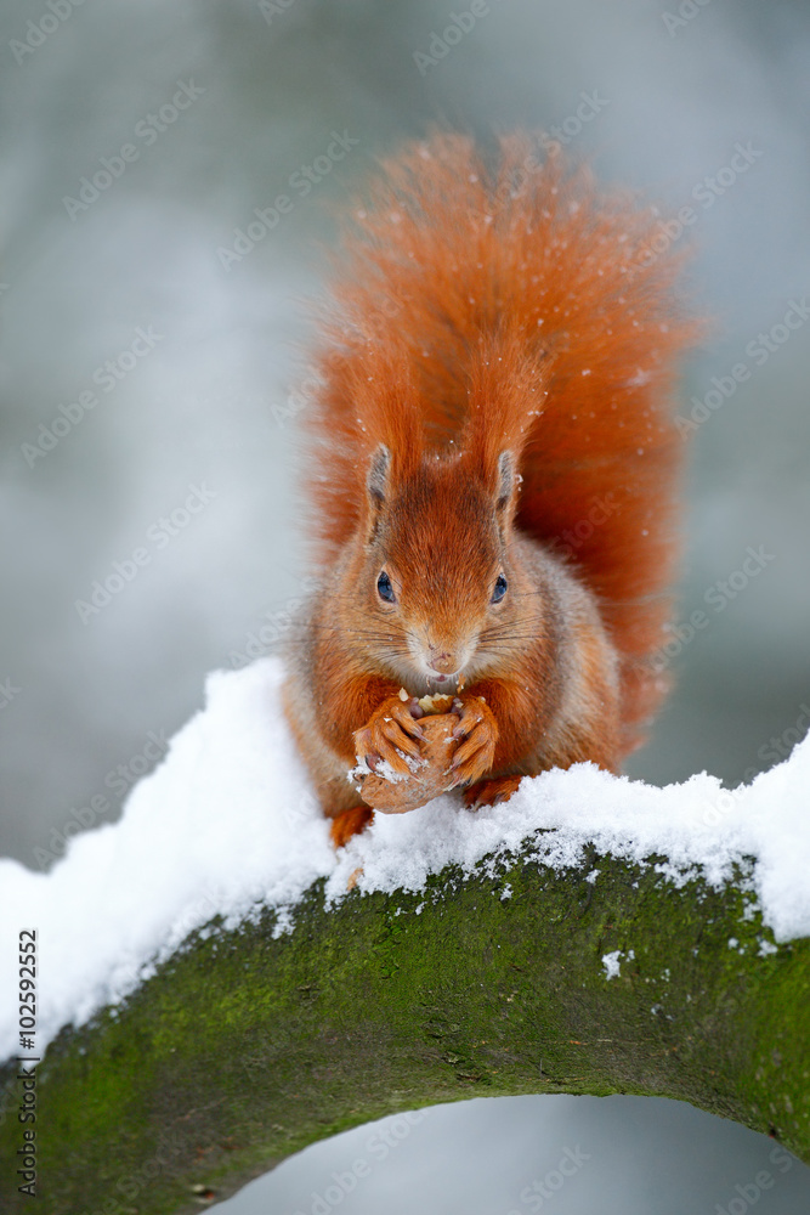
I need the width of the red squirrel. I need it in centimeters.
=> 9.9 cm
what depth is the red squirrel at
I need it in centimeters.
=> 40.7 cm
